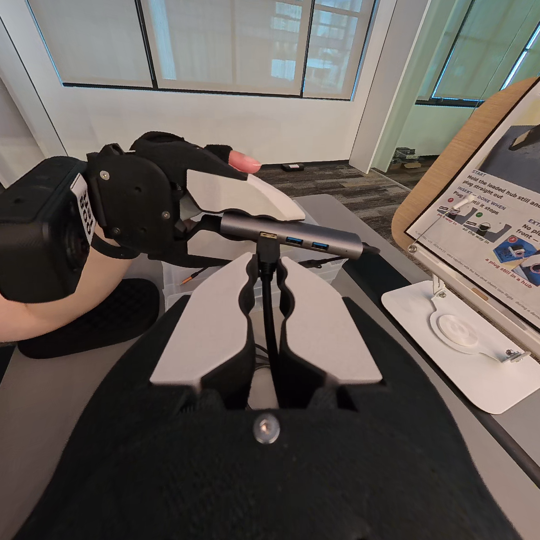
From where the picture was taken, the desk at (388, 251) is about 57.3 centimeters away.
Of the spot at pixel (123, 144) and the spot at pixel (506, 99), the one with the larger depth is the spot at pixel (123, 144).
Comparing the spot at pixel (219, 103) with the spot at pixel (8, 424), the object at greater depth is the spot at pixel (219, 103).
